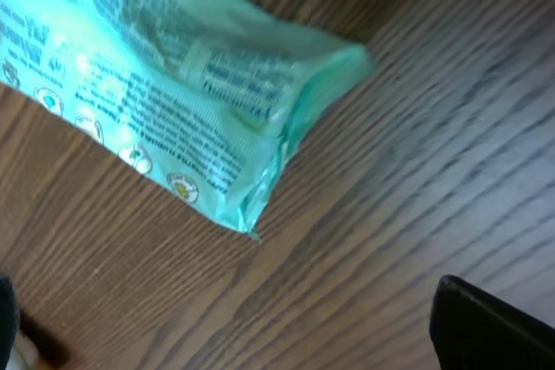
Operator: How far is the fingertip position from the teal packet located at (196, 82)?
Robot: Distance is 64 mm.
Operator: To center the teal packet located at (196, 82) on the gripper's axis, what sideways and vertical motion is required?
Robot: It's 8 mm to the left and 33 mm up.
